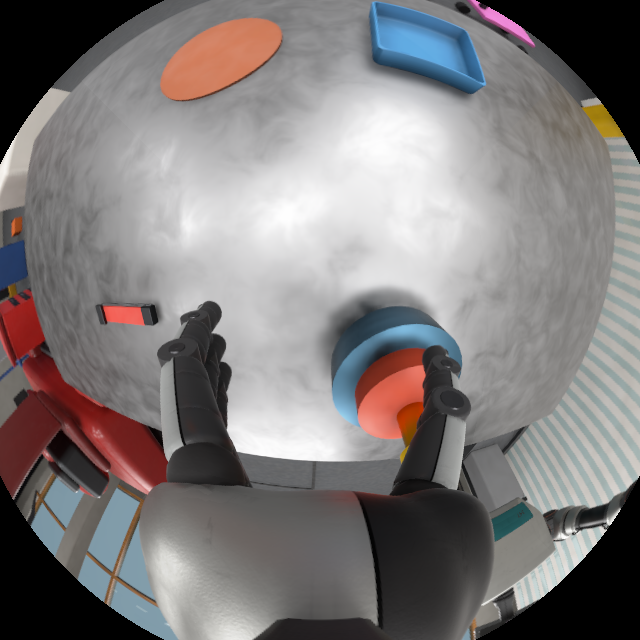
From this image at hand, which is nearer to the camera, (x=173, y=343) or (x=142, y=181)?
(x=173, y=343)

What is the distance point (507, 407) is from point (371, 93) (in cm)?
60.9

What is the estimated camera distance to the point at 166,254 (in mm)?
213

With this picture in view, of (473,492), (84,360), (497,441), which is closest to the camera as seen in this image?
(84,360)

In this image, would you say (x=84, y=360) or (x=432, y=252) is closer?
(x=432, y=252)

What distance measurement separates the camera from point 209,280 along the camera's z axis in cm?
22.8

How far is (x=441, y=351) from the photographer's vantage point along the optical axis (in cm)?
12.2

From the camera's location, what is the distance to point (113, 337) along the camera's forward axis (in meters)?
0.268

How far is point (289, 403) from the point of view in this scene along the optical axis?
30.2cm

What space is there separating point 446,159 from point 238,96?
0.249 metres

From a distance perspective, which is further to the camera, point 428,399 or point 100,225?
point 100,225

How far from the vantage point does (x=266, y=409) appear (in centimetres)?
31.0

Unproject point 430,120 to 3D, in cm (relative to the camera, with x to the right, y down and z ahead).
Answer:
(12.5, -22.6, 14.4)

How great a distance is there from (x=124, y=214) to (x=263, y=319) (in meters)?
0.264

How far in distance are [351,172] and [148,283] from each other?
0.291m

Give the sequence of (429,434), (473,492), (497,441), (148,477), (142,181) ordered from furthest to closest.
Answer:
(497,441), (473,492), (148,477), (142,181), (429,434)

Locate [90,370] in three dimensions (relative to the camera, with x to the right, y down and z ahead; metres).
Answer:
(-0.600, 0.132, 0.316)

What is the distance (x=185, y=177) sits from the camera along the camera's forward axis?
176 millimetres

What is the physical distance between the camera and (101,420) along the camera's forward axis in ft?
2.229

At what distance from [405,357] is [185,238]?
273 millimetres

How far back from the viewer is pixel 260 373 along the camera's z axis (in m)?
0.280

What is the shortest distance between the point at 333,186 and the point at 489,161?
21.1 cm

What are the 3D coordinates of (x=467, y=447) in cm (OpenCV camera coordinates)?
(159.5, 137.9, 164.2)
